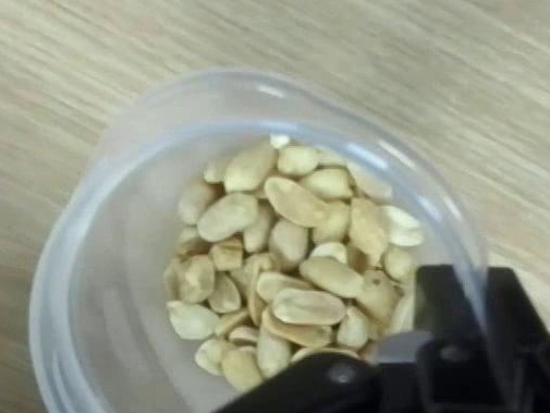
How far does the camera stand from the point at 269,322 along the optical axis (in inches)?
7.79

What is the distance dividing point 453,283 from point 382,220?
0.132ft

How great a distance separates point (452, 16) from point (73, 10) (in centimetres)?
11.8

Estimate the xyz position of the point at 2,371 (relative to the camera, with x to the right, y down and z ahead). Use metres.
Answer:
(-0.095, 0.058, 0.288)

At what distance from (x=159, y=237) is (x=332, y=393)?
0.096 metres

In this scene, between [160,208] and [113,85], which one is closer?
[160,208]

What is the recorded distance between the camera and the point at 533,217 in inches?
10.66

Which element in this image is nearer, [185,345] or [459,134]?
[185,345]

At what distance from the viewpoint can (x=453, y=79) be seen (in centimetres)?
25.7

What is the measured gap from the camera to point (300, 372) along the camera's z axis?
0.120m

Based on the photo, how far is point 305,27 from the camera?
0.831 ft

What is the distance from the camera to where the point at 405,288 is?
19.4 centimetres

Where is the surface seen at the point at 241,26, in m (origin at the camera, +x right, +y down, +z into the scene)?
(-0.010, -0.056, 0.254)

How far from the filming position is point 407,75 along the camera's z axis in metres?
0.257

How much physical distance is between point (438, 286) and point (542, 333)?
2.7 cm

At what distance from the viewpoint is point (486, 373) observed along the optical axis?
4.73 inches

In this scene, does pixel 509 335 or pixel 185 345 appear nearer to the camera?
pixel 509 335

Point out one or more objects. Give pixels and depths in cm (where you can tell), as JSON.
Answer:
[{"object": "small clear bowl", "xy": [129, 286]}, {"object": "peanuts", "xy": [292, 264], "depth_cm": 19.7}]
